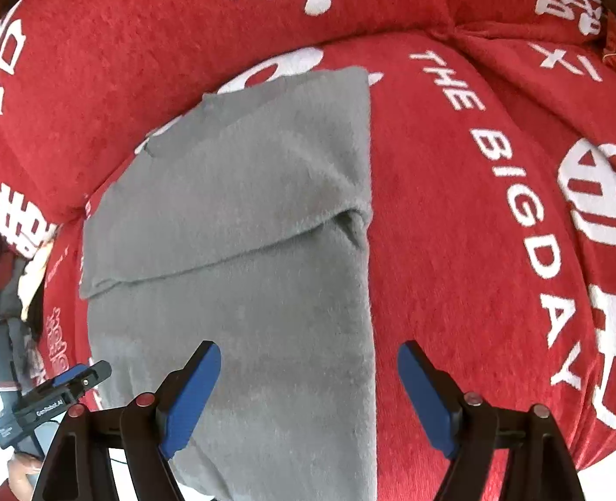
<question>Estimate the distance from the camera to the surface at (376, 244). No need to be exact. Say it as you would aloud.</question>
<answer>seventeen centimetres</answer>
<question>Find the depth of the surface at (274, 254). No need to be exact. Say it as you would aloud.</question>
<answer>twenty centimetres</answer>
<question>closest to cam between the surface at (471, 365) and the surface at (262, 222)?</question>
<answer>the surface at (471, 365)</answer>
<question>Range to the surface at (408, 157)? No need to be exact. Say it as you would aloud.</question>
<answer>eighteen centimetres</answer>
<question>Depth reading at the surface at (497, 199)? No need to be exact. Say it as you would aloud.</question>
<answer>sixteen centimetres</answer>
